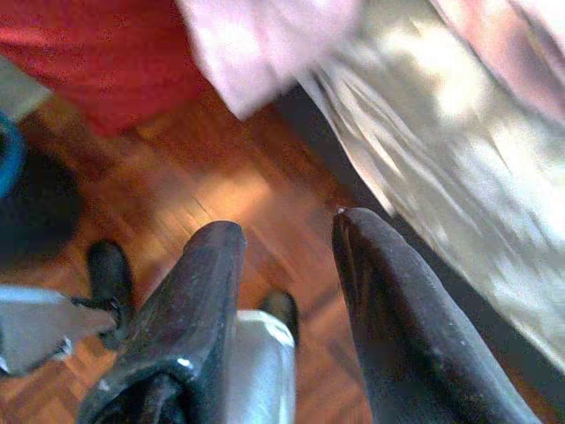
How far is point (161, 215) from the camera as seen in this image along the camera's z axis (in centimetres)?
66.9

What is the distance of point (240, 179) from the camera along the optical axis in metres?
0.67

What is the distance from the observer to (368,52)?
11.51 inches

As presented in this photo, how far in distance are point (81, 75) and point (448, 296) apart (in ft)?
1.90

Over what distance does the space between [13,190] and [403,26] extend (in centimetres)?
51.1

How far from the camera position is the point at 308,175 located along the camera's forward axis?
66.2 cm

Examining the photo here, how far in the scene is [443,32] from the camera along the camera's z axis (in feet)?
0.81

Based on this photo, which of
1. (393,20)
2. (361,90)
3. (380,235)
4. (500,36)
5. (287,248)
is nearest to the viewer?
(380,235)

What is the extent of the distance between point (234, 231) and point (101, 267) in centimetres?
63.7

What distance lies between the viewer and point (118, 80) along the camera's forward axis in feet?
1.80

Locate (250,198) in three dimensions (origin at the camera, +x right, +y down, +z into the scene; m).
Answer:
(-0.051, -0.021, 0.666)

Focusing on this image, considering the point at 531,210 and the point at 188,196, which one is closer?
the point at 531,210

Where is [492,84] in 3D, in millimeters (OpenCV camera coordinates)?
(153, -89, 245)

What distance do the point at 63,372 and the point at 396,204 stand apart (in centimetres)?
65.7

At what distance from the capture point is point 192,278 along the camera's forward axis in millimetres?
66

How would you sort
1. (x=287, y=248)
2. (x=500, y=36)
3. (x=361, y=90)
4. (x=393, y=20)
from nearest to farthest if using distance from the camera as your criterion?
(x=500, y=36)
(x=393, y=20)
(x=361, y=90)
(x=287, y=248)

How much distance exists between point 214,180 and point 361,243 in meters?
0.61

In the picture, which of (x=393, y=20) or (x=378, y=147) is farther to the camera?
(x=378, y=147)

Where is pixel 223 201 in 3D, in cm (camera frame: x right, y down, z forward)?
(-10.1, -1.4, 66.7)

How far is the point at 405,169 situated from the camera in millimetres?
374

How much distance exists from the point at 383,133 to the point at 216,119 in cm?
39.4

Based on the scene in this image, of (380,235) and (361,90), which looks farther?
(361,90)

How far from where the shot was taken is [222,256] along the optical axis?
75 millimetres
